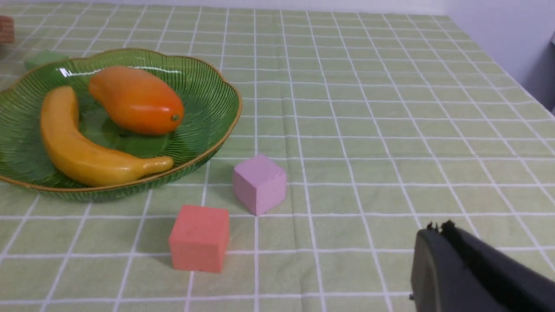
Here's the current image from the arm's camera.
Depth of the pink cube from the viewer? Answer in mm. Use a full sentence.
=> The distance between the lens and the pink cube is 338 millimeters.
Quick check: width of the pink cube? Answer in mm. Use a full sentence.
=> The pink cube has a width of 51 millimeters.
